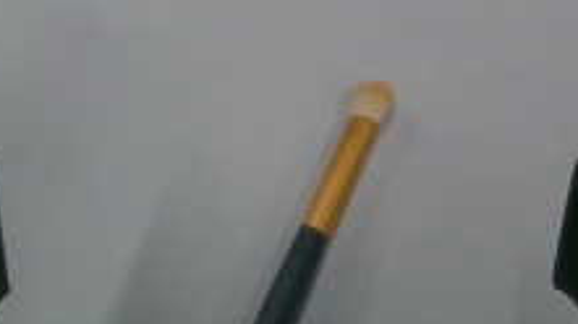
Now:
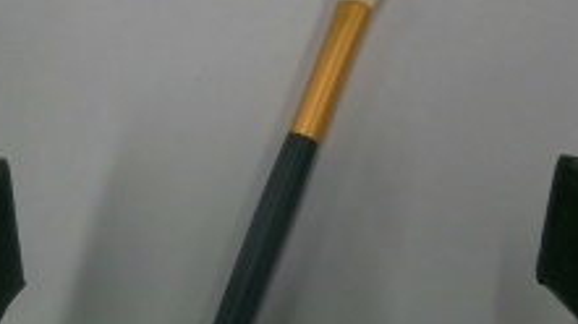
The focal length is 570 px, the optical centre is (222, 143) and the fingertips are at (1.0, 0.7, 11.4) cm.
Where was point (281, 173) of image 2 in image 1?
[292, 260]
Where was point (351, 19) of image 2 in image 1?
[360, 132]
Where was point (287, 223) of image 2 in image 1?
[297, 309]
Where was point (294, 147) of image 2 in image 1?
[305, 239]
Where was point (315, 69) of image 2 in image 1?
[326, 172]
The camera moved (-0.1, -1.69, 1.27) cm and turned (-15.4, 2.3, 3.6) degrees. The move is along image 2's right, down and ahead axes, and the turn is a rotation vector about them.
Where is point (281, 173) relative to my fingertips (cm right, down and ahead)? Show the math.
In image 1: (292, 260)
Lens distortion: small
Without the rotation = (292, 260) rotated by (15.4, -2.3, -3.6) degrees = (270, 101)
Shift in y = 101 − 173 = -72 px
Pixels from centre = 101 − 143 = -42 px
Depth = (focal length × move down − pixels from centre × move ahead) / shift = (570 × (-1.69) − (-42) × 1.27) / (-72) = (-963.3 − (-53.34)) / (-72) = -909.96 / (-72) = 12.6 cm
Right of the camera = (x − centre x) × depth / focal length = (281 − 222) × 12.6 / 570 = 1.3 cm
Down from the camera = (y − centre y) × depth / focal length = (173 − 143) × 12.6 / 570 = 0.7 cm
From the fingertips = (right, down, depth) − fingertips = (1.3, 0.7, 12.6) − (1.0, 0.7, 11.4) = (0.3, 0.0, 1.2) cm
Would the fingertips close on that exact spot? maybe
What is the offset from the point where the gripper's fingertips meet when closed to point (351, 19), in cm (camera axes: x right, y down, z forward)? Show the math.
In image 1: (360, 132)
Lens distortion: small
Without the rotation = (360, 132) rotated by (15.4, -2.3, -3.6) degrees = (336, -33)
Shift in y = -33 − 19 = -52 px
Pixels from centre = -33 − 143 = -176 px
Depth = (focal length × move down − pixels from centre × move ahead) / shift = (570 × (-1.69) − (-176) × 1.27) / (-52) = (-963.3 − (-223.52)) / (-52) = -739.78 / (-52) = 14.2 cm
Right of the camera = (x − centre x) × depth / focal length = (351 − 222) × 14.2 / 570 = 3.2 cm
Down from the camera = (y − centre y) × depth / focal length = (19 − 143) × 14.2 / 570 = -3.1 cm
From the fingertips = (right, down, depth) − fingertips = (3.2, -3.1, 14.2) − (1.0, 0.7, 11.4) = (2.2, -3.8, 2.8) cm
Would the fingertips close on that exact spot? no
